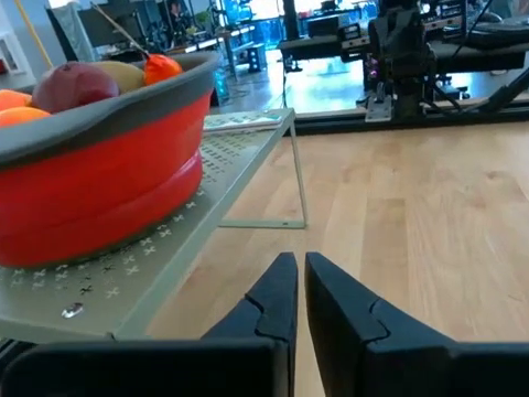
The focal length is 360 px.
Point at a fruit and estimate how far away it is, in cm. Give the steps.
Location: (76, 84)
Endpoints: (33, 95), (107, 75)
Size in pixels = sqrt((107 - 33)^2 + (95 - 75)^2) = 77 px
Actual size ≈ 3.7 cm
Distance = focal length * actual size / size in pixels = 360 * 3.7 / 77 = 17.3 cm
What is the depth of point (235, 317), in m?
0.066
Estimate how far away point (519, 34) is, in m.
0.915
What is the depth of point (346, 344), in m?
0.068
